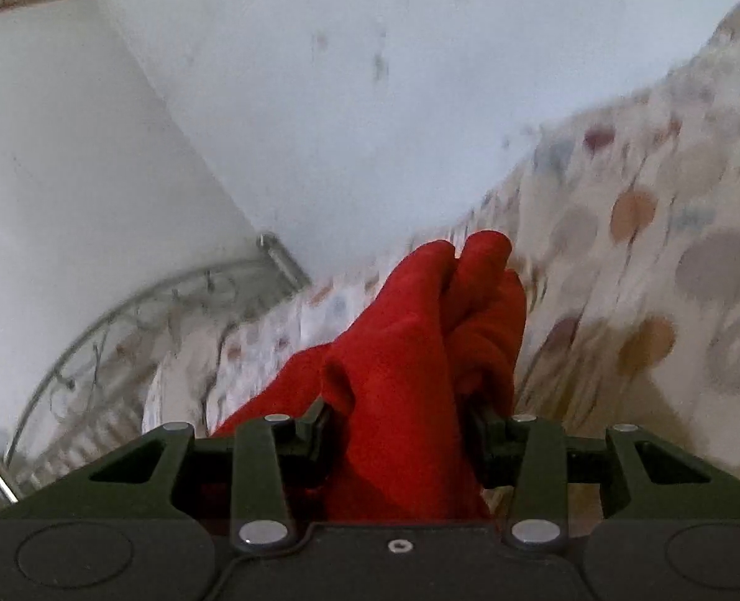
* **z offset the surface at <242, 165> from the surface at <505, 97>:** 0.70 m
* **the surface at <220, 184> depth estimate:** 2.07 m
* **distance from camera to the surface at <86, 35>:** 1.86 m
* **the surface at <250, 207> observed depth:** 2.06 m
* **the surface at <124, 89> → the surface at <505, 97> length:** 1.82 m
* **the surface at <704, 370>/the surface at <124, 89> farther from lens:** the surface at <124, 89>
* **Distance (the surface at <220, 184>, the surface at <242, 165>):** 0.18 m
